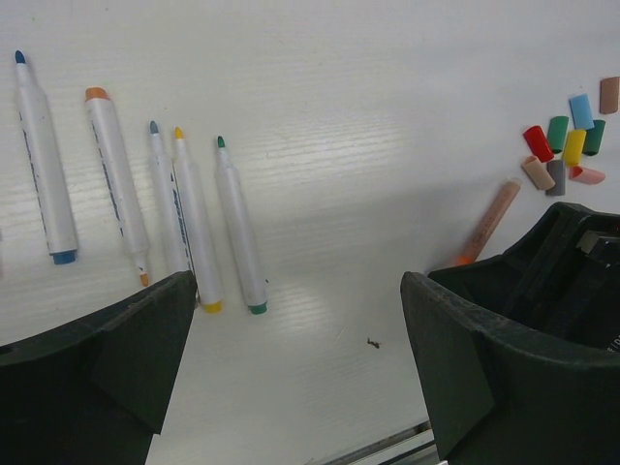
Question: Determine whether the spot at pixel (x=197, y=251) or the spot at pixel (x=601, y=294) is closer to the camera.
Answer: the spot at pixel (x=601, y=294)

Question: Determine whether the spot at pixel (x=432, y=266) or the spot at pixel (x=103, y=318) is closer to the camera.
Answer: the spot at pixel (x=103, y=318)

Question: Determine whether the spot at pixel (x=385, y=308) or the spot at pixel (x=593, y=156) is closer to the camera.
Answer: the spot at pixel (x=385, y=308)

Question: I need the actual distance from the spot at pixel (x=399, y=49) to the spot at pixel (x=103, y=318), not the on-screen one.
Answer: around 262 mm

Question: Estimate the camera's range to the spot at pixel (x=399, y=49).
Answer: around 271 mm

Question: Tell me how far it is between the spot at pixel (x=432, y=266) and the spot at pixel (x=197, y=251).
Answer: around 172 mm

